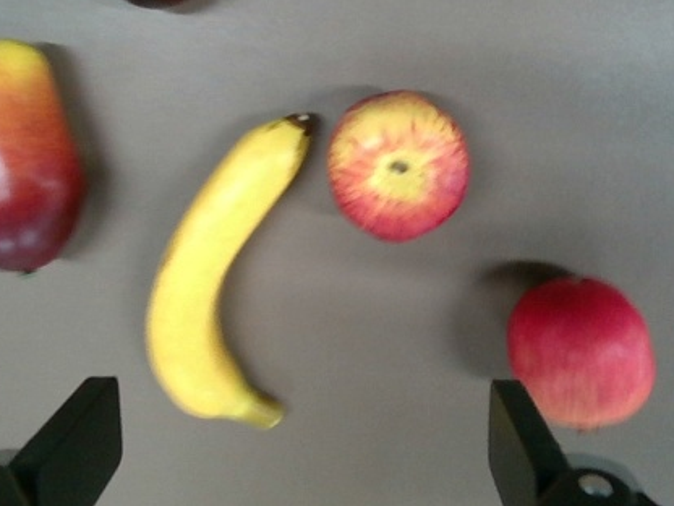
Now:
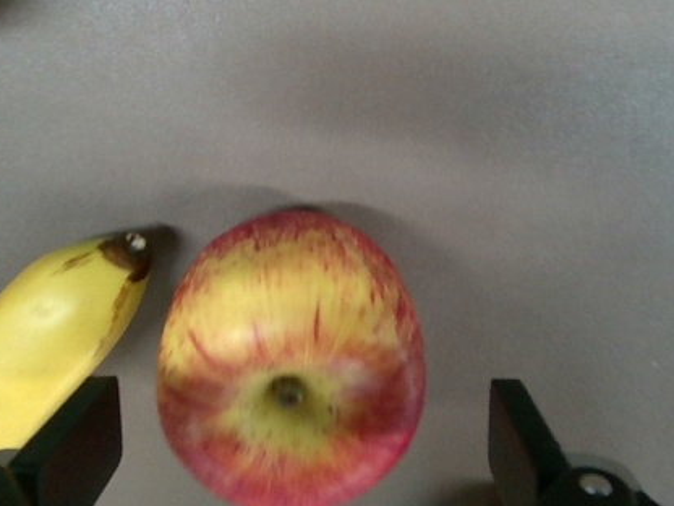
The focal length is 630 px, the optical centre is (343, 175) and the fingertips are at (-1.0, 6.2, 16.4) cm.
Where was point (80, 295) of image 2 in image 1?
[279, 143]
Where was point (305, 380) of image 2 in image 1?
[407, 161]
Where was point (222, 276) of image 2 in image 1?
[363, 112]
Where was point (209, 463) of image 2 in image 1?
[362, 208]
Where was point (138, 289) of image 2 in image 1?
[307, 141]
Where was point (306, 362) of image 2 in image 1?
[409, 146]
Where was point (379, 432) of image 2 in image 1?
[447, 185]
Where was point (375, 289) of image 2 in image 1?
[440, 113]
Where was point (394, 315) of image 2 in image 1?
[450, 125]
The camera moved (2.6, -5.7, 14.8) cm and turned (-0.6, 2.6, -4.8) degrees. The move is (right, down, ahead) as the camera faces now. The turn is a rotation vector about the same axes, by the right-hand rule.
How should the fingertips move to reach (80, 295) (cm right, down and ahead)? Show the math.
Match in image 1: (279, 143)
Lens distortion: small
Without the rotation = (279, 143) rotated by (0.6, -2.6, 4.8) degrees = (253, 130)
Shift in x = 253 - 80 = 173 px
Pixels from centre = 253 - 343 = -90 px
Depth = (focal length · move right - pixels from centre · move ahead) / shift = (630 · 2.6 - (-90) · 14.8) / 173 = (1638 - (-1332)) / 173 = 2970 / 173 = 17.2 cm
Right of the camera = (x - centre x) · depth / focal length = (80 - 343) · 17.2 / 630 = -7.2 cm
Down from the camera = (y - centre y) · depth / focal length = (295 - 175) · 17.2 / 630 = 3.3 cm
From the fingertips = (right, down, depth) - fingertips = (-7.2, 3.3, 17.2) - (-1.0, 6.2, 16.4) = (-6.2, -2.9, 0.8) cm
Between the fingers? no
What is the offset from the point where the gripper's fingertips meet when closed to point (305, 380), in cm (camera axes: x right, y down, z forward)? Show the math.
Match in image 1: (407, 161)
Lens distortion: small
Without the rotation = (407, 161) rotated by (0.6, -2.6, 4.8) degrees = (379, 159)
Shift in y = 159 - 380 = -221 px
Pixels from centre = 159 - 175 = -16 px
Depth = (focal length · move down - pixels from centre · move ahead) / shift = (630 · (-5.7) - (-16) · 14.8) / (-221) = (-3591 - (-236.8)) / (-221) = -3354.2 / (-221) = 15.2 cm
Right of the camera = (x - centre x) · depth / focal length = (305 - 343) · 15.2 / 630 = -0.9 cm
Down from the camera = (y - centre y) · depth / focal length = (380 - 175) · 15.2 / 630 = 4.9 cm
From the fingertips = (right, down, depth) - fingertips = (-0.9, 4.9, 15.2) - (-1.0, 6.2, 16.4) = (0.1, -1.3, -1.2) cm
Between the fingers? maybe
